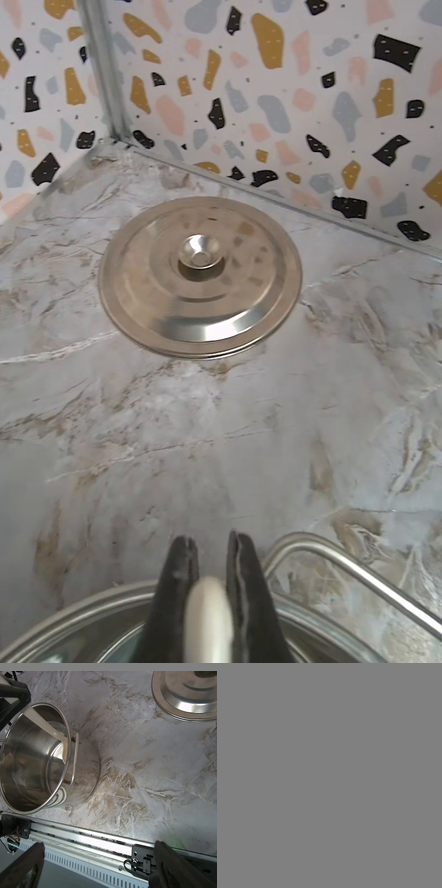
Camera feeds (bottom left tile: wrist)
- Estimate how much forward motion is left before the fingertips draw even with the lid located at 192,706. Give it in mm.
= 286
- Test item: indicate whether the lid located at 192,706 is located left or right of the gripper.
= right
